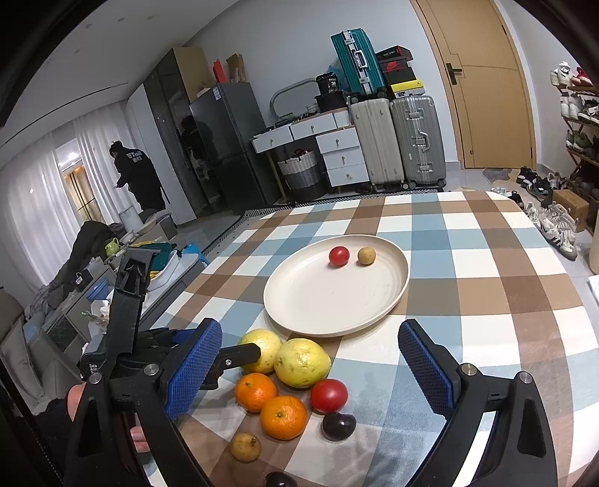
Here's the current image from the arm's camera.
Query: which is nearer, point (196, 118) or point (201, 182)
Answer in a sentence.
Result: Point (196, 118) and point (201, 182) differ in depth, and the closer of them is point (196, 118).
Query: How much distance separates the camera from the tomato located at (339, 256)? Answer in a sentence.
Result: From the lens, the tomato located at (339, 256) is about 34 centimeters away.
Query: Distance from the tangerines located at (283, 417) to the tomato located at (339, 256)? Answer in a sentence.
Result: The real-world distance between the tomato located at (339, 256) and the tangerines located at (283, 417) is approximately 24 centimeters.
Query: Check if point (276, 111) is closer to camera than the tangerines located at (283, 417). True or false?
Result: false
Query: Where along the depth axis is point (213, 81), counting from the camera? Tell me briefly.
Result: Point (213, 81) has a depth from the camera of 212 centimeters.
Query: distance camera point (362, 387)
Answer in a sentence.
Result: Relative to the camera, point (362, 387) sits at a depth of 19 centimeters.
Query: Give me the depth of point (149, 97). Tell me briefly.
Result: The distance from the camera to point (149, 97) is 210 centimeters.
